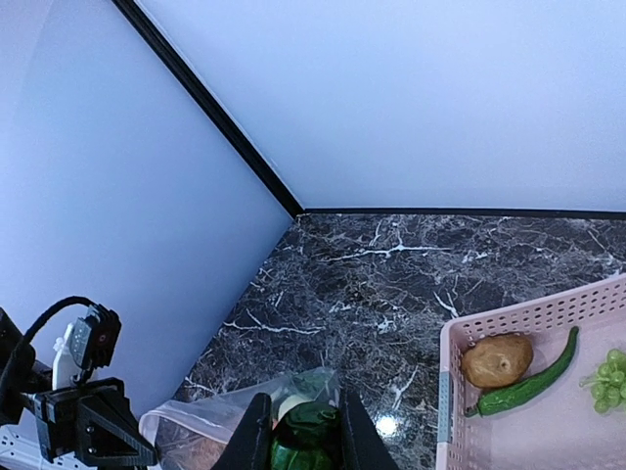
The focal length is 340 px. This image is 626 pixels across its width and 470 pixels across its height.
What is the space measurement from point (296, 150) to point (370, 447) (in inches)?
28.81

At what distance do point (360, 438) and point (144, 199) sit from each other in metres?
0.724

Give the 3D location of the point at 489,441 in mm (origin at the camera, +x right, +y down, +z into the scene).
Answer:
(216, 238, 297)

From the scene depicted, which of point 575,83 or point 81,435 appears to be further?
point 575,83

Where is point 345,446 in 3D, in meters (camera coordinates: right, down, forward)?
(0.009, 0.048, 0.066)

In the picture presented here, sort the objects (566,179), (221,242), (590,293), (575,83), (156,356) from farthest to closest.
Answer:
(221,242) → (156,356) → (566,179) → (575,83) → (590,293)

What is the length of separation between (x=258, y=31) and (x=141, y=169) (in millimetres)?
384

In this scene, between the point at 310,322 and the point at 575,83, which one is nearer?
the point at 575,83

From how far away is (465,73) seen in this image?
39.7 cm

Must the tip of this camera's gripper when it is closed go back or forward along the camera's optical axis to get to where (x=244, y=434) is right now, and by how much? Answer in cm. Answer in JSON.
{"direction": "back", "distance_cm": 2.4}

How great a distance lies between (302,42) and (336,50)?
0.065 meters

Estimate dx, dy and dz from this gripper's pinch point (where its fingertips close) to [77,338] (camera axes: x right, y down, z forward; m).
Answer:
(-0.184, 0.031, 0.127)

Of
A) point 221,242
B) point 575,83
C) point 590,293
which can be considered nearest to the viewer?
point 590,293

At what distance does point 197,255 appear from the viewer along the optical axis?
763mm

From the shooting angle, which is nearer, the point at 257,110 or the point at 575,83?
the point at 575,83

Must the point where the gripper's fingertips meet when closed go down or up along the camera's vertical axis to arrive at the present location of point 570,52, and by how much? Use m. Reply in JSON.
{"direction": "up", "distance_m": 0.277}

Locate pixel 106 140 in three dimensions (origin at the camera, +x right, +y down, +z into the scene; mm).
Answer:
(-423, -203, 611)

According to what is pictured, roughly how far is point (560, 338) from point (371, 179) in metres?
0.476

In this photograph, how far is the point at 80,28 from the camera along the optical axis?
0.535 m

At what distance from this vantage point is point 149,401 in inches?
25.97

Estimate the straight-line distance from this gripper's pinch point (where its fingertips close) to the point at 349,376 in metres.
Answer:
0.424

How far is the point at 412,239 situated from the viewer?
0.601m

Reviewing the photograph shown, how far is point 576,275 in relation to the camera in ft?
1.176

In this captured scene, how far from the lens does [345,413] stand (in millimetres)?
78

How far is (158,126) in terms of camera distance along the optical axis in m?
0.693

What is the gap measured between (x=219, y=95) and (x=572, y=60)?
0.715 m

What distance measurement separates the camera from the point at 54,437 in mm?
186
